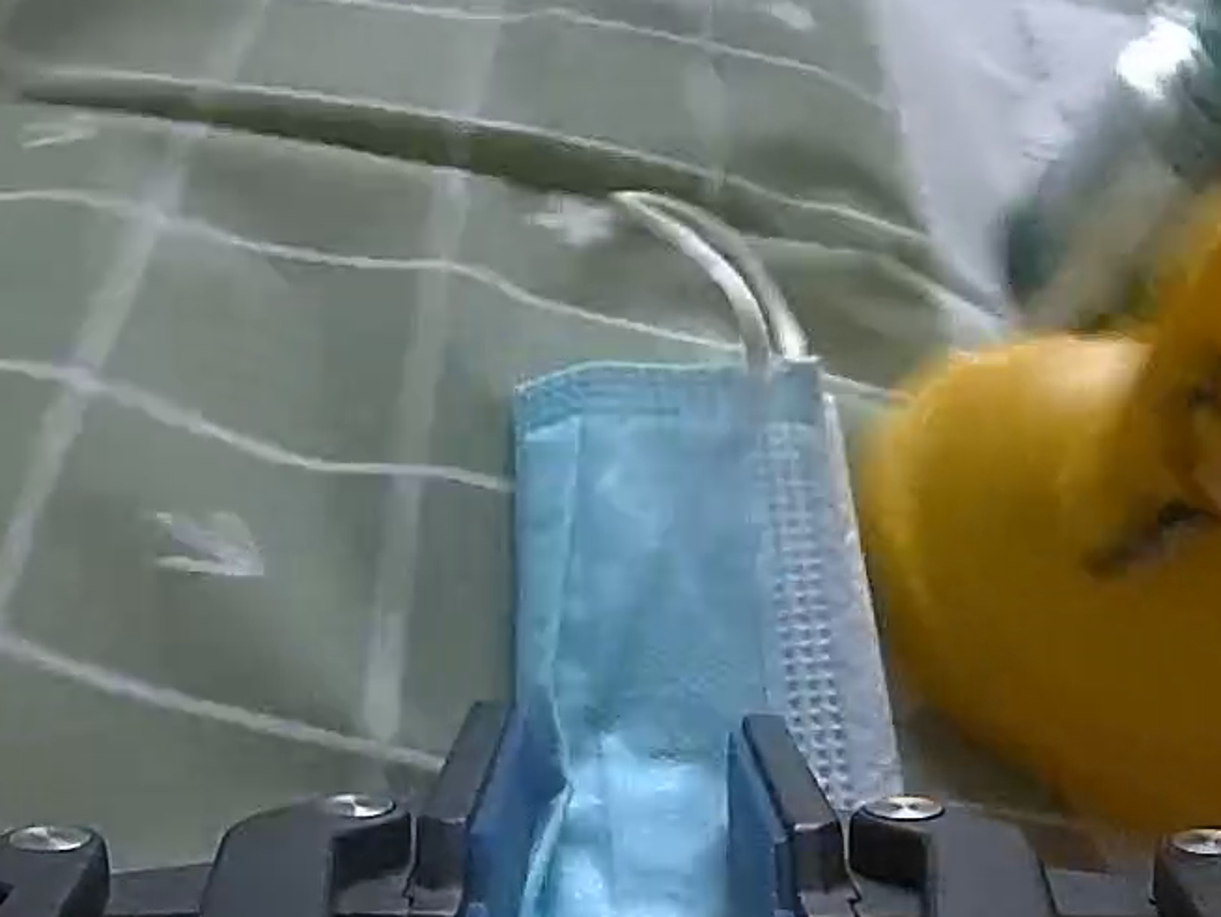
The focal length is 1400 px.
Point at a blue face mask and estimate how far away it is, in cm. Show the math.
Pixel: (687, 538)
Edges: (516, 666), (878, 658)
Span in pixels = sqrt((878 - 516)**2 + (666 - 658)**2) = 362 px
True span ~ 4.4 cm
Depth = focal length * true span / span in pixels = 1400 * 4.4 / 362 = 17.0 cm
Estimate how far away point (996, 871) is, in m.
0.093
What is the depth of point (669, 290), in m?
0.242
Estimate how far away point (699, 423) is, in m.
0.194
